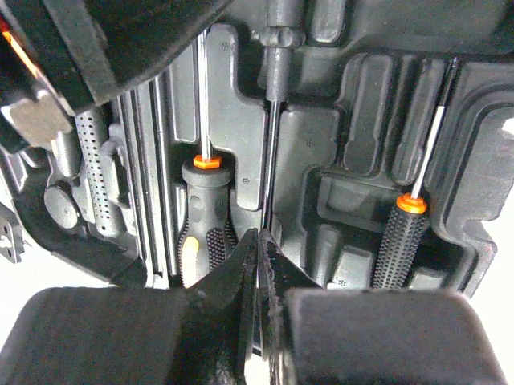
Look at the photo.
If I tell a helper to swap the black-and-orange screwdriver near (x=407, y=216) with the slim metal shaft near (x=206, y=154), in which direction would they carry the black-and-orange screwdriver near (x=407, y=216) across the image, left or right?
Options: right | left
left

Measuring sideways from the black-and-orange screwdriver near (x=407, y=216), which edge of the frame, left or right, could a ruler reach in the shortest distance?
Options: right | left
right

